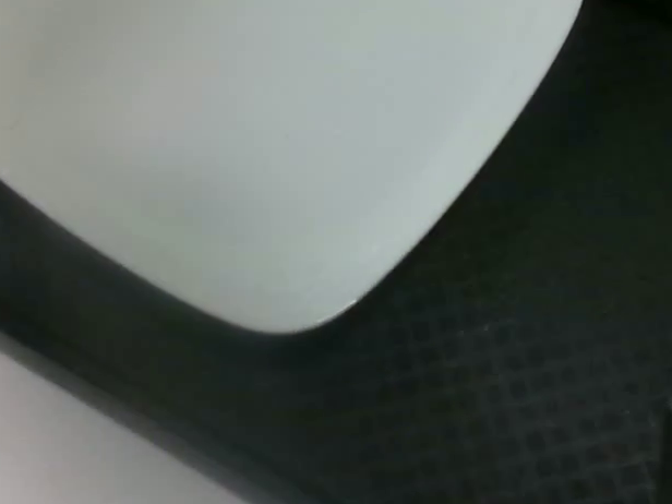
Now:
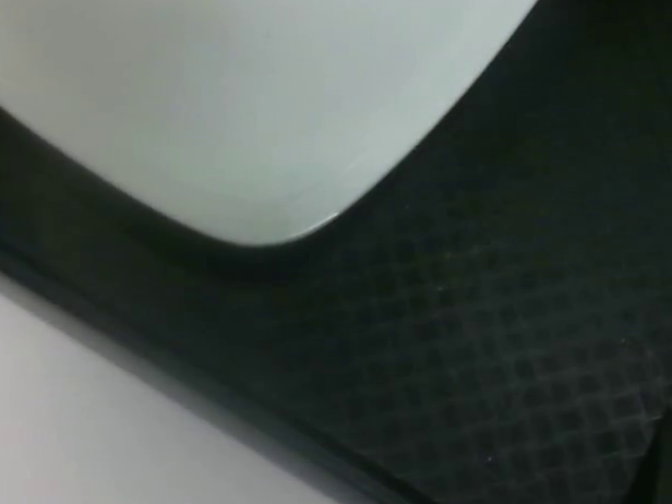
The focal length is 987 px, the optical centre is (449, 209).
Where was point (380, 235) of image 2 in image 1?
[397, 316]
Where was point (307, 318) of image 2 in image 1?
[330, 396]
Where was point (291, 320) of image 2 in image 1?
[316, 399]
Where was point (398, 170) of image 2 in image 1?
[413, 256]
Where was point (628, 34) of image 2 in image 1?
[625, 122]
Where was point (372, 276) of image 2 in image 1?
[390, 356]
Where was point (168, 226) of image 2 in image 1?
[201, 313]
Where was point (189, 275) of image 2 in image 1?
[221, 359]
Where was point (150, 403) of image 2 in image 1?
[185, 480]
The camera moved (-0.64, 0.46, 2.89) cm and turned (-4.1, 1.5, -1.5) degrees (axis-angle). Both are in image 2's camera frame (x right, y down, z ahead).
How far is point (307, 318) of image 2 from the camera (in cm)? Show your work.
Match in image 1: (330, 396)
Lens distortion: small
With the camera's turn undone = (330, 396) rotated by (4.1, -1.5, 1.5) degrees = (301, 321)
Shift in x = 301 - 307 = -6 px, too small to triangulate
Depth ≈ 35.9 cm
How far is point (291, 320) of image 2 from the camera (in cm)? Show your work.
Match in image 1: (316, 399)
Lens distortion: small
With the camera's turn undone = (316, 399) rotated by (4.1, -1.5, 1.5) degrees = (287, 323)
Shift in x = 287 - 291 = -4 px, too small to triangulate
Depth ≈ 35.8 cm
